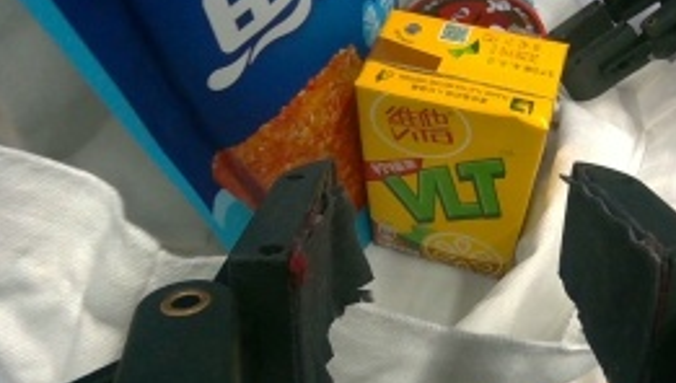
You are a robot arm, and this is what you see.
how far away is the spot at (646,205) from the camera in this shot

8 centimetres

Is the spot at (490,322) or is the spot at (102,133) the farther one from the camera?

The spot at (102,133)

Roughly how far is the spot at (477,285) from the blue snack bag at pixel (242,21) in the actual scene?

16 centimetres

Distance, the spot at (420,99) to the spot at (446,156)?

3 centimetres

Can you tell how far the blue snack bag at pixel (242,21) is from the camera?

15 centimetres

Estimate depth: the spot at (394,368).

13 centimetres

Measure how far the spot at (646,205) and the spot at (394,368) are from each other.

7 centimetres

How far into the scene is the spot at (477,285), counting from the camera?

25 centimetres

